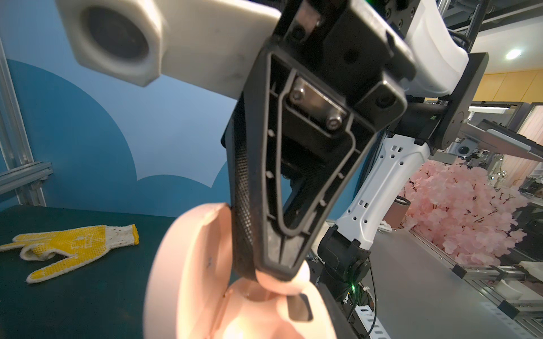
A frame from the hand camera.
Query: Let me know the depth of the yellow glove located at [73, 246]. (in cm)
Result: approx. 39.2 cm
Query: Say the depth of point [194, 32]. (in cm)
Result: approx. 8.4 cm
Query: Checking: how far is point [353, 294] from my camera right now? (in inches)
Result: approx. 16.5 in
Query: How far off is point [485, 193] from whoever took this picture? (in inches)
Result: approx. 26.2 in
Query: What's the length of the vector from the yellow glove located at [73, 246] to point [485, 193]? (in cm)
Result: approx. 120.0 cm
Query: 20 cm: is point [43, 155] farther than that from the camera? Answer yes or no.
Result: yes
